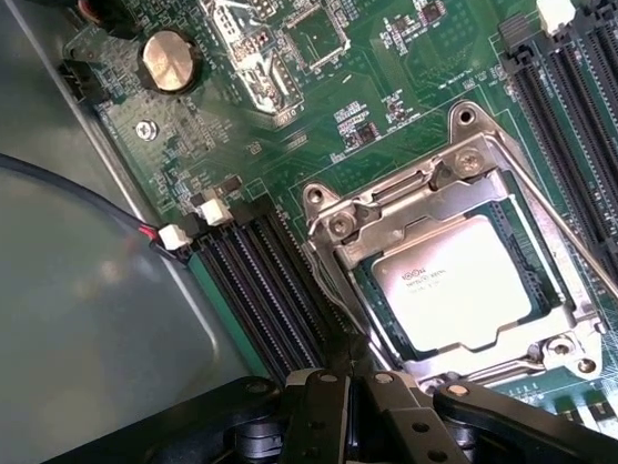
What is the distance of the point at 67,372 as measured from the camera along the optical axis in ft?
0.398

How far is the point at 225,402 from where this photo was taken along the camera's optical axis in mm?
98

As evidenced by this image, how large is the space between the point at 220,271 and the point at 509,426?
0.116 metres

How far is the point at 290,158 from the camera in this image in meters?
0.156

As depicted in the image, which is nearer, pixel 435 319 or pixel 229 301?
pixel 435 319

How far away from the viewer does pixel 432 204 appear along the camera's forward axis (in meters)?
0.140

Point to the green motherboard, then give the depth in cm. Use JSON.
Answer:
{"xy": [324, 135], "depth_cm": 15.1}

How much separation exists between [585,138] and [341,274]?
88 millimetres

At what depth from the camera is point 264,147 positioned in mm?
158

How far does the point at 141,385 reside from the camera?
5.53 inches

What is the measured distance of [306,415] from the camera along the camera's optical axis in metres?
0.089

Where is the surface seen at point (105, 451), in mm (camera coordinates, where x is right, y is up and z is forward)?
(-37, -40, 80)

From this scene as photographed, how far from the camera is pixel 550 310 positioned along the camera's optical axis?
14.1cm

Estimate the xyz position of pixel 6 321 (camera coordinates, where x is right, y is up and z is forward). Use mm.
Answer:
(-79, -23, 113)

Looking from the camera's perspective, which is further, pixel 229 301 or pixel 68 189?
pixel 229 301

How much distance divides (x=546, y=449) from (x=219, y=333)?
13.0 centimetres

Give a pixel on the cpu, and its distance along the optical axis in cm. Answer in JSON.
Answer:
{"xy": [457, 283], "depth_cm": 14.5}

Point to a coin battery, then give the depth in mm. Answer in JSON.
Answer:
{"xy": [170, 60], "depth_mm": 152}

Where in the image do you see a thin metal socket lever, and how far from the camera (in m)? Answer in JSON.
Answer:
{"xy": [591, 258], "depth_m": 0.132}

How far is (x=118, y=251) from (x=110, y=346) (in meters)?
0.036

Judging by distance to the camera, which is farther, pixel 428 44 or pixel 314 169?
pixel 314 169
